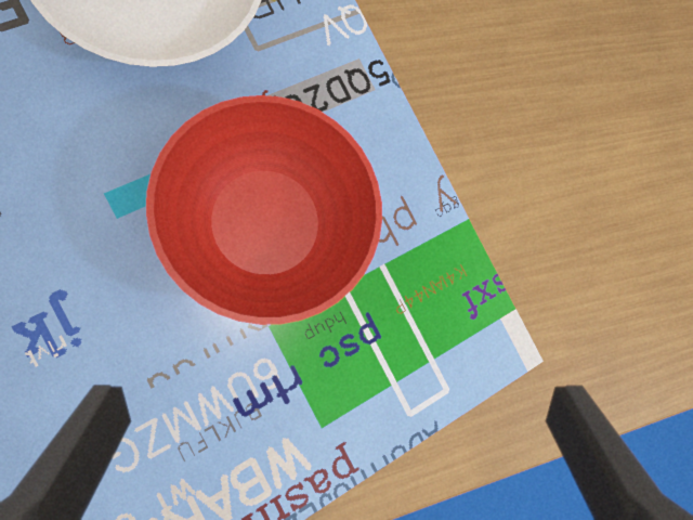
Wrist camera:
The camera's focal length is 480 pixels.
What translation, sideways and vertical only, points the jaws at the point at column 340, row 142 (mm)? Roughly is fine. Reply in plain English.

Move 0 mm to the right and 24 mm up to align with the point at column 340, row 142.

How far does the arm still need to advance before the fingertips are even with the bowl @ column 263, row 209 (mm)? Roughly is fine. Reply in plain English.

Close to 144 mm.

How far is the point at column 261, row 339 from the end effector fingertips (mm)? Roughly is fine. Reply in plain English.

135 mm, roughly.

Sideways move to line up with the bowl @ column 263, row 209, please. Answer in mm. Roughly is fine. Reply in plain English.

Estimate: 39 mm to the left.

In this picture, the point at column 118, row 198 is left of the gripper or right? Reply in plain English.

Hmm, left.

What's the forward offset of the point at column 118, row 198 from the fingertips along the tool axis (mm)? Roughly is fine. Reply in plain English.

137 mm in the pointing direction.

